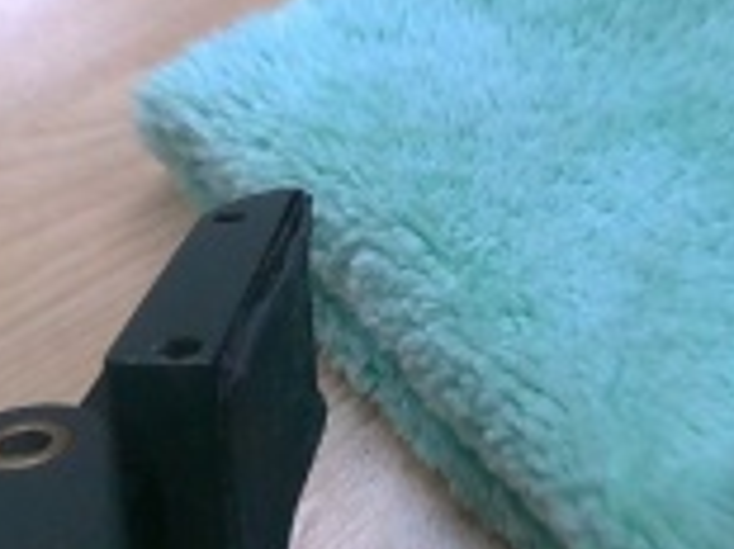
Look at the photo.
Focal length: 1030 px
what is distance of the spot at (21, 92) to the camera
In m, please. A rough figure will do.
0.20 meters, roughly.
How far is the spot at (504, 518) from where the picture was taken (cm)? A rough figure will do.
It's roughly 14 centimeters from the lens.
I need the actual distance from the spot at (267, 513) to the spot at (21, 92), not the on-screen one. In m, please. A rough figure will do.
They're about 0.13 meters apart.
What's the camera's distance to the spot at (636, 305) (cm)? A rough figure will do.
It's 14 centimeters away.
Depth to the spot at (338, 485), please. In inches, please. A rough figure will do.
6 inches or so.
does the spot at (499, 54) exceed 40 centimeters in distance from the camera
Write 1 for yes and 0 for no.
0
